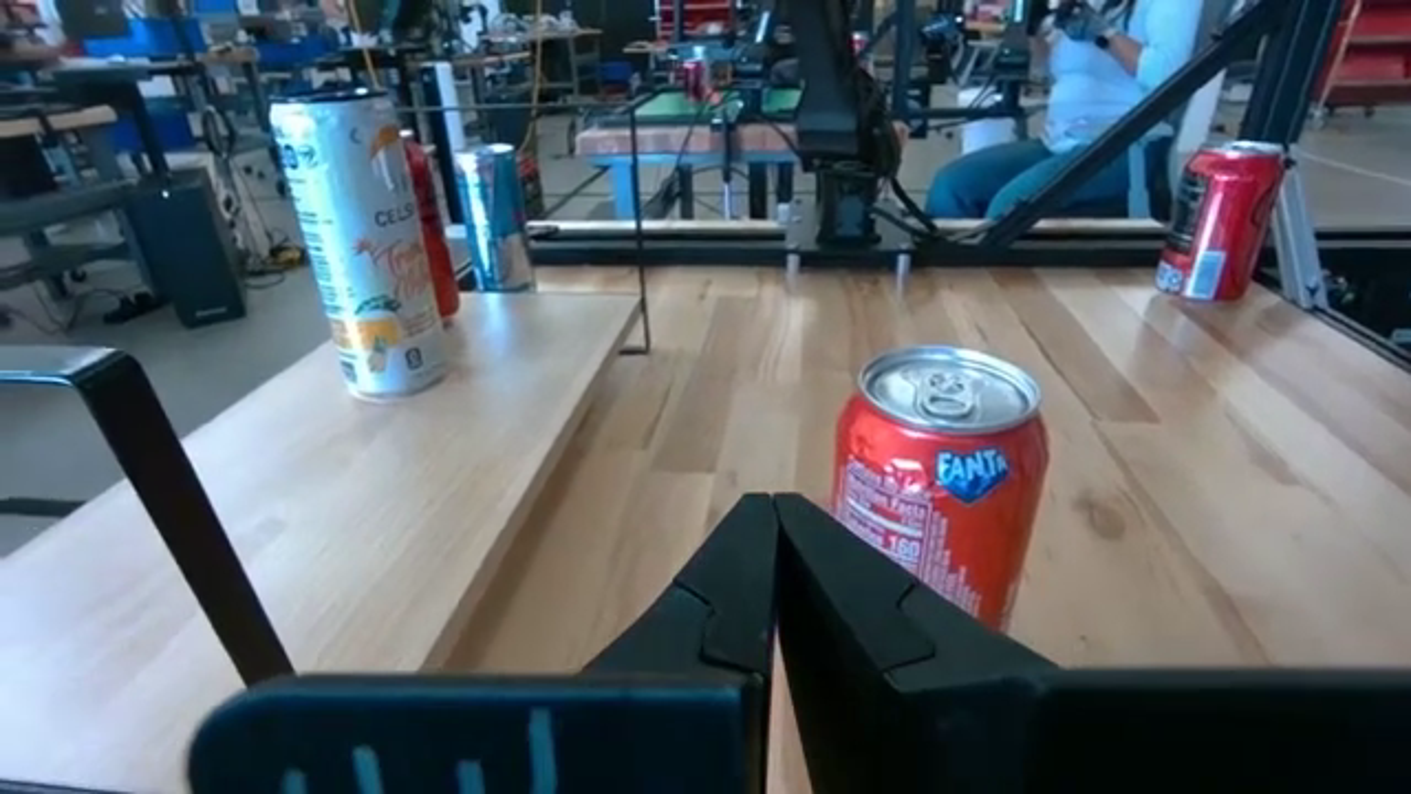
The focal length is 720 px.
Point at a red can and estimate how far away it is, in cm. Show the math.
Pixel: (942, 437)
Endpoints: (835, 451), (1036, 503)
Size in the image = √((1036 - 835)² + (503 - 451)²) = 208 px
True size ≈ 6.1 cm
Depth = focal length × true size / size in the image = 720 × 6.1 / 208 = 21.1 cm
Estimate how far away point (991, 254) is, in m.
0.706
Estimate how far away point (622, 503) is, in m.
0.381
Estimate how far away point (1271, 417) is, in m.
0.432
